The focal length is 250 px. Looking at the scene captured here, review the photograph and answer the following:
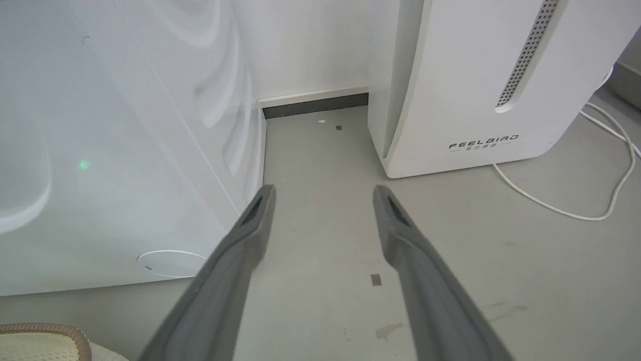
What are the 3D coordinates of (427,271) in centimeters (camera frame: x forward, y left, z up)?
(7.1, -3.1, -2.7)

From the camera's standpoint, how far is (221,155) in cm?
37.1

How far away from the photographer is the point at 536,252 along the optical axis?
44.1 centimetres

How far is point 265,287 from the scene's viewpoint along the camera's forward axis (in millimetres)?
455

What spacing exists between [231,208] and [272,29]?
498 millimetres

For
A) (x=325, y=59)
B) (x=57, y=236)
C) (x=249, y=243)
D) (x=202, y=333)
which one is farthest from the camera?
(x=325, y=59)

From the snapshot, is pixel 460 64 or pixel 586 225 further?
pixel 586 225

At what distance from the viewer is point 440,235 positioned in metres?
0.486

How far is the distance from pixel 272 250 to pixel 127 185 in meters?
0.304

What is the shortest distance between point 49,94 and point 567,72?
25.78 inches

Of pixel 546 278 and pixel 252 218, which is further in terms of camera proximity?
pixel 546 278

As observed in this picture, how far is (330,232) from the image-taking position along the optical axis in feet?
1.697

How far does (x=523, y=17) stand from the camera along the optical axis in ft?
1.027

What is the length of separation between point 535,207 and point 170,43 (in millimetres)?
684

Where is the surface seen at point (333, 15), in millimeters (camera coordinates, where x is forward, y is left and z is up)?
(613, -33, 407)

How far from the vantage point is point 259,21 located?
24.17 inches

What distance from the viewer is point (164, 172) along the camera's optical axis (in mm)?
248
